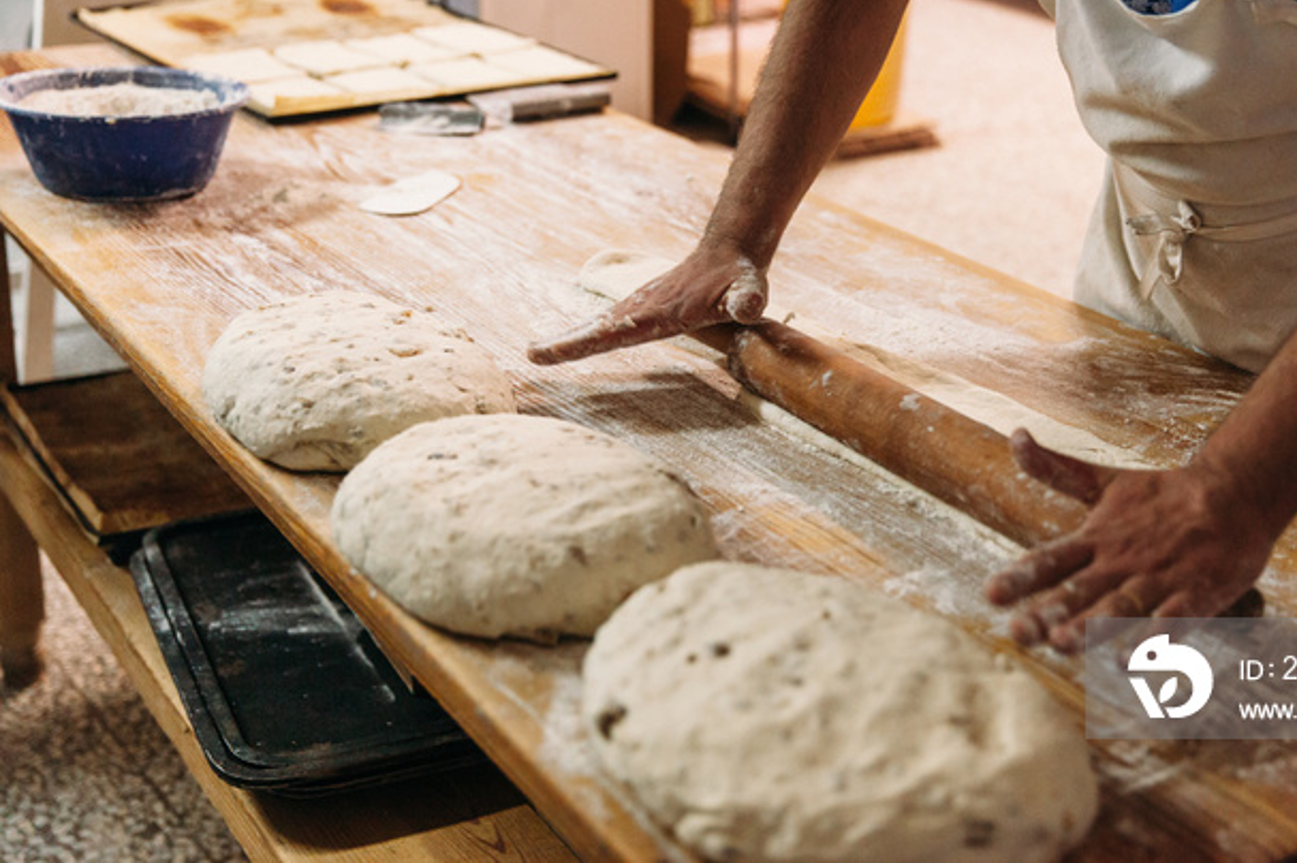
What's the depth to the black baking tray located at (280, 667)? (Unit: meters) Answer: Approximately 1.690 m.
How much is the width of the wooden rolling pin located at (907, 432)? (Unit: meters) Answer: Probably around 0.060 m.
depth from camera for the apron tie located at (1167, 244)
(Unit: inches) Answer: 70.4 in, roughly.
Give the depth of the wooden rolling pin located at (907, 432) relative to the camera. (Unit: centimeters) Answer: Looks like 150.3 cm.
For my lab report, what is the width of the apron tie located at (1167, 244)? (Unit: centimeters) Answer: Just about 5.2 cm.
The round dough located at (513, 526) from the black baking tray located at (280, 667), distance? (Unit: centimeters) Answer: Around 42.6 cm.
